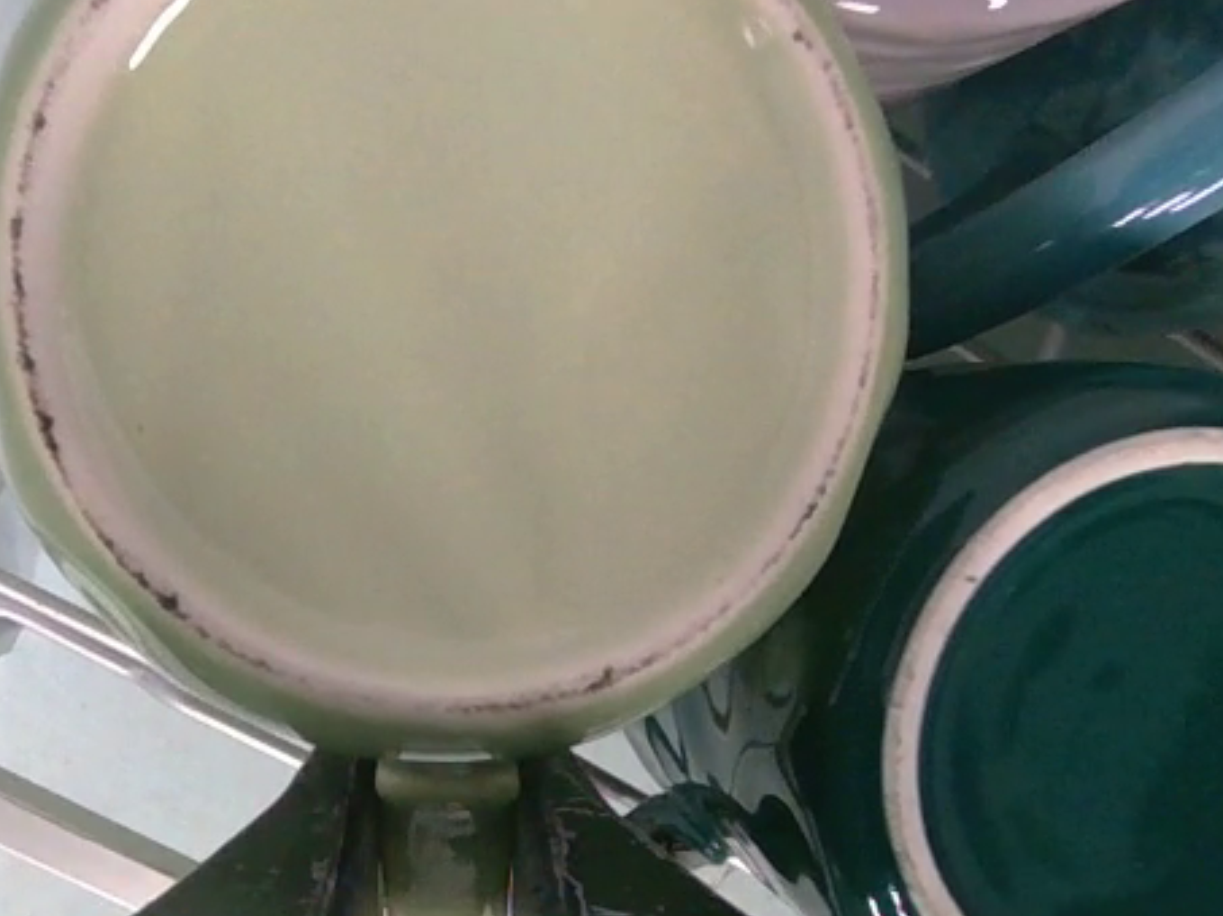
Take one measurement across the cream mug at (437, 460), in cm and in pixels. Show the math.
Real span ≈ 7.1 cm
Opposite edges: (4, 460), (862, 460)
Apparent span = 862 - 4 = 858 px
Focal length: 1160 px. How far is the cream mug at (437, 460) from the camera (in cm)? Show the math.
Distance from the camera = focal length × real span / apparent span = 1160 × 7.1 / 858 = 9.6 cm
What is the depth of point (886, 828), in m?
0.12
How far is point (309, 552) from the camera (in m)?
0.10
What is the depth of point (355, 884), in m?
0.09
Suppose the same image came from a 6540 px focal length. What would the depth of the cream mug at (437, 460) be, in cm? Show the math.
Distance from the camera = focal length × real span / apparent span = 6540 × 7.1 / 858 = 54.1 cm
